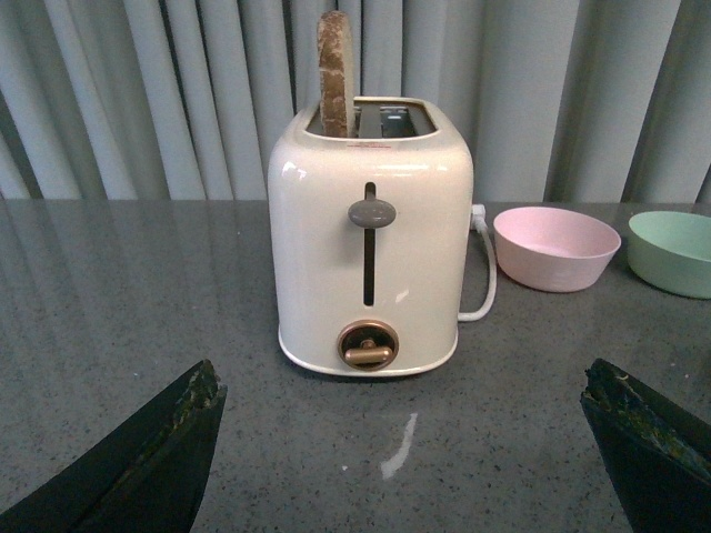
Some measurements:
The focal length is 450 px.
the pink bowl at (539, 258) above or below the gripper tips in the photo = above
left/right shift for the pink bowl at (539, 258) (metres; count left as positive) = -0.156
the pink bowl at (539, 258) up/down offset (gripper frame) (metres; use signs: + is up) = -0.116
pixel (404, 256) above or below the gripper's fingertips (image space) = above
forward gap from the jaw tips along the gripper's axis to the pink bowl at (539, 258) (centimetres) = 27.0
